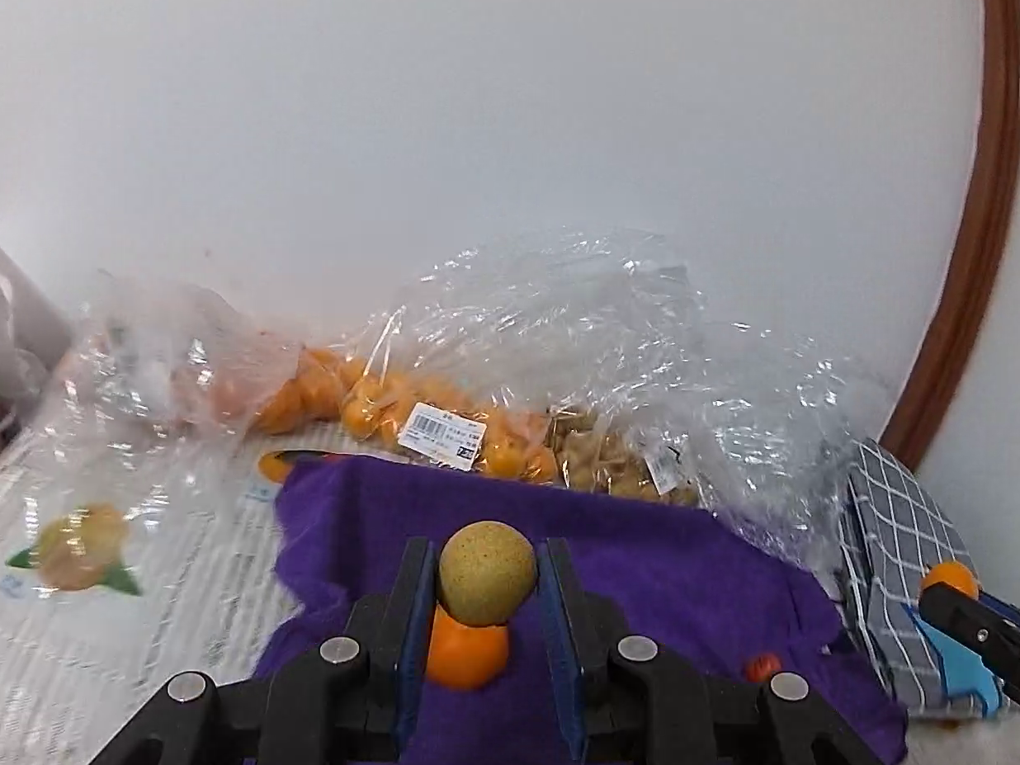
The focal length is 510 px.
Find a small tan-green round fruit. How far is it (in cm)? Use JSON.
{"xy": [486, 564], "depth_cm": 10.7}
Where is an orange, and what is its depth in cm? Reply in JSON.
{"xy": [468, 657], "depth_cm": 20.1}
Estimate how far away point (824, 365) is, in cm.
28.6
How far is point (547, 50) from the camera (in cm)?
34.4
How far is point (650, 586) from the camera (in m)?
0.304
